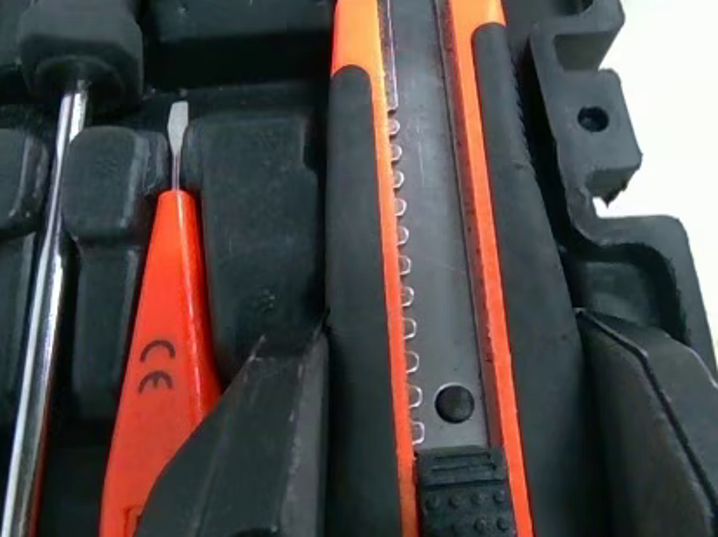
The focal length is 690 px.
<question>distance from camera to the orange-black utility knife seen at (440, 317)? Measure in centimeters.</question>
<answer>That's 9.1 cm.</answer>
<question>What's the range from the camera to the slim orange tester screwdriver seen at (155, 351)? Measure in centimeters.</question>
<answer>9.5 cm, roughly.</answer>
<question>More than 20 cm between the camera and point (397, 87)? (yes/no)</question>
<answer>no</answer>
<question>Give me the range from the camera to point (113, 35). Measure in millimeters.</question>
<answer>119 mm from the camera.</answer>
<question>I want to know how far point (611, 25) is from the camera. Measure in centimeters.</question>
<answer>About 11.2 cm from the camera.</answer>
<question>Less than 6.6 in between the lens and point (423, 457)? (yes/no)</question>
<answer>yes</answer>
